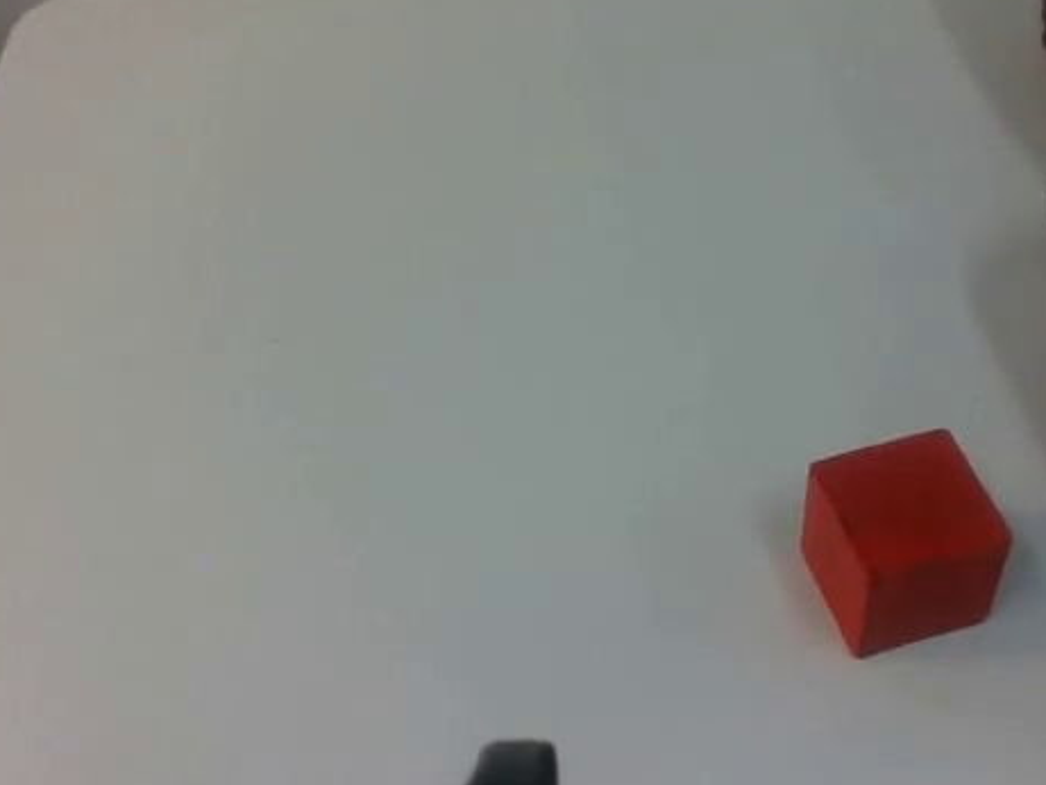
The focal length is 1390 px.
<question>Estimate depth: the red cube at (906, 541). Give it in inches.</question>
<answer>17 inches.</answer>
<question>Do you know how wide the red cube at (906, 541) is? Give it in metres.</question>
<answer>0.07 metres.</answer>
